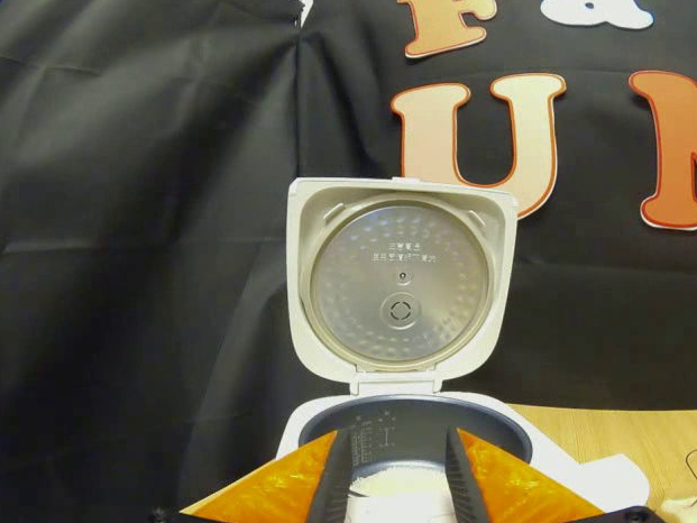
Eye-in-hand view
(1) What is the distance between the camera and the open white rice cooker at pixel (409, 405), in millimetres? Roughly is fine. Format: JSON
Solution: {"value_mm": 375}
(2) If I drew a straight line from the spot at (164, 414) to the open white rice cooker at pixel (409, 405), how long would it be, in millimetres? Roughly is fine. Format: JSON
Solution: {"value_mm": 509}
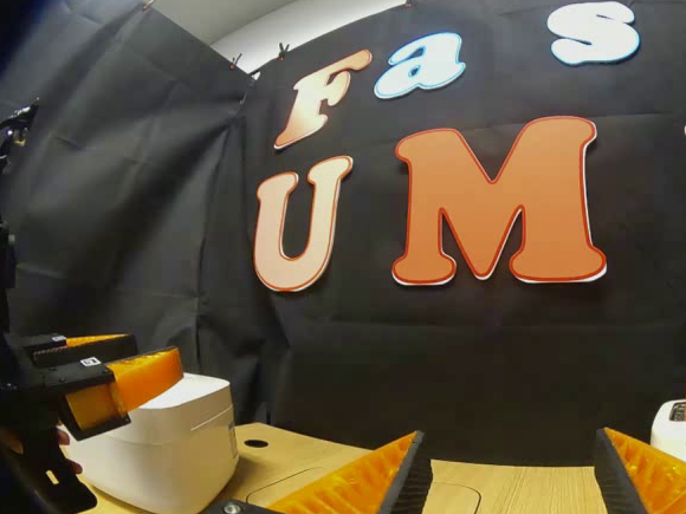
(3) What is the distance between the camera and the spot at (371, 410), in millimetres? Roughly is fine. Format: JSON
Solution: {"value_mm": 702}
(4) If I drew a straight line from the spot at (381, 170) to the spot at (389, 182), how long would it be, in millimetres? Roughly is fine. Format: JSON
Solution: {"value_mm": 39}
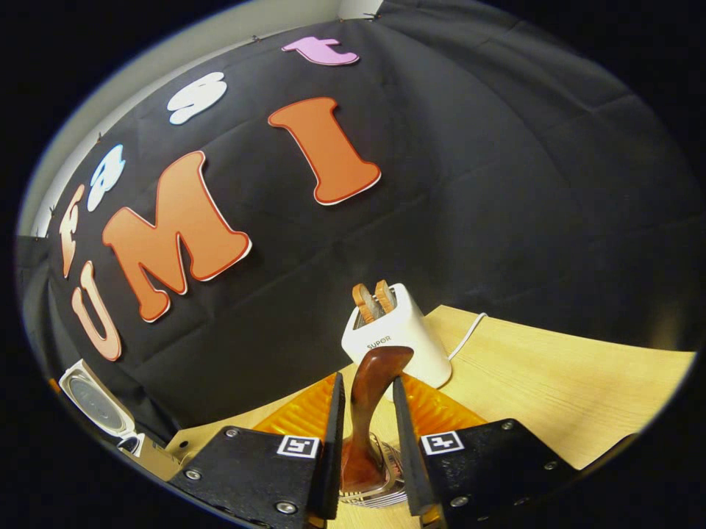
(5) What is the distance between the camera and the spot at (352, 114), in millimetres? Roughly is fine. Format: JSON
Solution: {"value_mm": 493}
(6) If I drew a straight line from the spot at (532, 264) to the spot at (352, 114), how long would it be, in millimetres? Roughly is fine. Format: JSON
Solution: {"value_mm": 632}
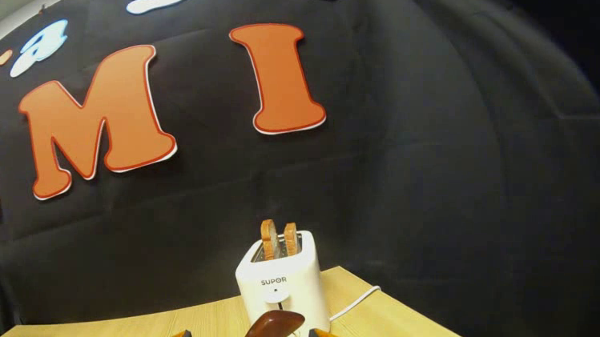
(7) What is the distance between the camera and the spot at (290, 129), in millimetres? Roughly is fine. Format: JSON
Solution: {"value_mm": 559}
(8) If I drew a straight line from the spot at (259, 86) to the spot at (380, 154), how long would it be, in millimetres? Roughly is fine. Format: JSON
Solution: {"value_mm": 344}
